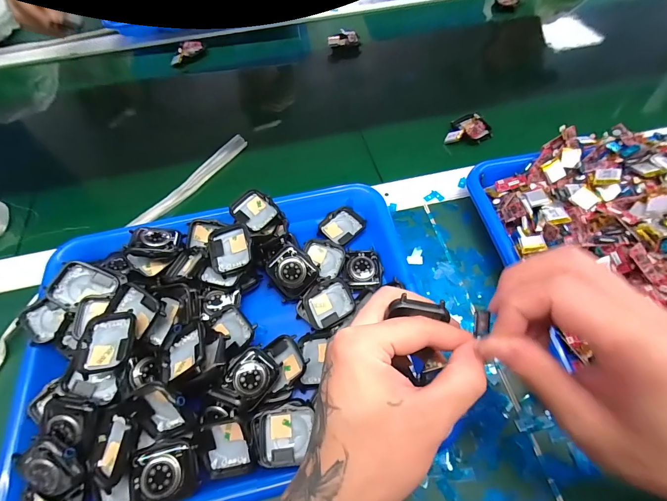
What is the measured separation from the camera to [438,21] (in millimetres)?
1153

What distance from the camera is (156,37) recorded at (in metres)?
0.56

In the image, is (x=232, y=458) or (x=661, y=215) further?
(x=661, y=215)

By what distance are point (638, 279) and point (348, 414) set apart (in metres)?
0.26

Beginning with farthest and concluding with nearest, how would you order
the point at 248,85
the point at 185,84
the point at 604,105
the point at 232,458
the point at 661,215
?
the point at 185,84 → the point at 604,105 → the point at 248,85 → the point at 661,215 → the point at 232,458

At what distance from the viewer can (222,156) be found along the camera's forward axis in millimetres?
417

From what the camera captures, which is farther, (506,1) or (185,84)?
(185,84)

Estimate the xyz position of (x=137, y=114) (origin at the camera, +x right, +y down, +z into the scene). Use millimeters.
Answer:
(-1063, -741, 1807)

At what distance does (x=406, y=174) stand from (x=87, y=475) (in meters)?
1.51

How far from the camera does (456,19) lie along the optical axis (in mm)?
1115

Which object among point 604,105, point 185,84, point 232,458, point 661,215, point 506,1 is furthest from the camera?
point 185,84

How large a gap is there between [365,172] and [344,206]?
130.7 cm

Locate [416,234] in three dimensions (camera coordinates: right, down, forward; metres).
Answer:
(0.089, -0.017, 0.353)

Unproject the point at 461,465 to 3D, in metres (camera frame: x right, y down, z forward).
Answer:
(0.098, 0.164, 0.253)

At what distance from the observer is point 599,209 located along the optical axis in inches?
11.65

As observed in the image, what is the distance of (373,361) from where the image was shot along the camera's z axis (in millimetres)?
167

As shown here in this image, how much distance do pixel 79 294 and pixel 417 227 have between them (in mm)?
318

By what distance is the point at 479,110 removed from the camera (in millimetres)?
1221

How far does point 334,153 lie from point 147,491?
4.941 feet

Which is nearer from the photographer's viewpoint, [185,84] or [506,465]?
[506,465]

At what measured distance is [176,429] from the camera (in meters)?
0.24

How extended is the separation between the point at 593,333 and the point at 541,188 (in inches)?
9.08

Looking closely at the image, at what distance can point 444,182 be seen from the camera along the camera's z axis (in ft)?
1.27
